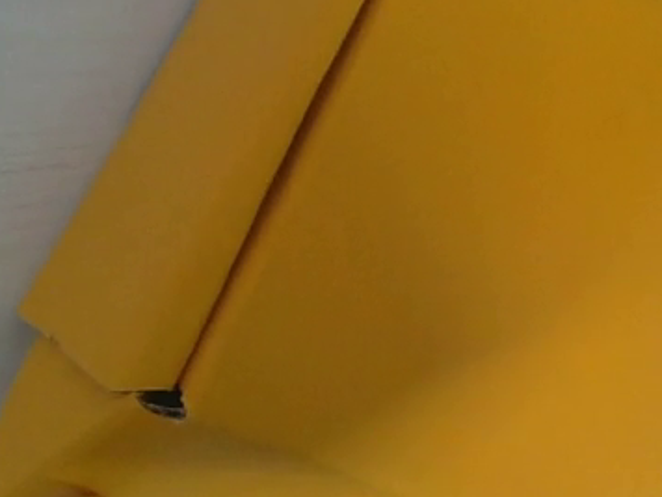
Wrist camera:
Give me the depth of the point at (259, 354).
=> 3.6 in, roughly.
From this vantage point, how far off is the point at (207, 313)?
=> It's roughly 3.5 in from the lens.
Say how far the point at (93, 306) is from the point at (259, 354).
=> 0.9 in
Estimate depth: the point at (4, 233).
=> 4.3 in from the camera.
What's the distance to the point at (21, 483) from the camera position?
=> Its depth is about 3.6 in.
Range to the point at (185, 298)?
=> The depth is 3.4 in.
Estimate the camera's range to the point at (186, 440).
=> Close to 3.5 in.
how far is it the point at (207, 313) to the point at (21, 483)
=> The distance is about 1.2 in.
